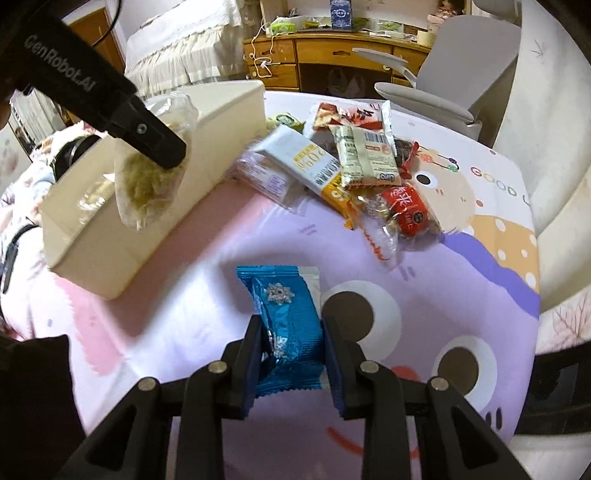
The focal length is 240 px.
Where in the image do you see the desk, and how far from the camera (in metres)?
(466, 288), 0.165 metres

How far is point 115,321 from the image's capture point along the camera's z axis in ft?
0.59

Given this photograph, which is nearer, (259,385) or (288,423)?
(259,385)

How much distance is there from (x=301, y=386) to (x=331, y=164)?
19.1 centimetres

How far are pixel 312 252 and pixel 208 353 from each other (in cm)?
11.8

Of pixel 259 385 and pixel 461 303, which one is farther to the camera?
pixel 461 303

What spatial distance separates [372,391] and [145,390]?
7.6cm

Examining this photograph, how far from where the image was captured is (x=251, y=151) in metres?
0.22

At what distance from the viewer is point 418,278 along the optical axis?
0.579 ft

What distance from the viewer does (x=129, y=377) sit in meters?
0.15

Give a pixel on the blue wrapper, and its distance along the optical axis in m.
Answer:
[287,326], 0.106 m

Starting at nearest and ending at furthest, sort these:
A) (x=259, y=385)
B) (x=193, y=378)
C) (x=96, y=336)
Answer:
(x=193, y=378) < (x=259, y=385) < (x=96, y=336)

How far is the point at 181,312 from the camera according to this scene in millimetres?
181

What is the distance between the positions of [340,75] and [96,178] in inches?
60.78

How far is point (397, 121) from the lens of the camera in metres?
0.34

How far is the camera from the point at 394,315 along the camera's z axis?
0.16 metres

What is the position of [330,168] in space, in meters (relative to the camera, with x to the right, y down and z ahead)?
(0.033, -0.069, 0.220)

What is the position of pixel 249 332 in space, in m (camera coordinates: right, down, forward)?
(-0.020, 0.041, 0.098)

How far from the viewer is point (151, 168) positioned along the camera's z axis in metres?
0.12
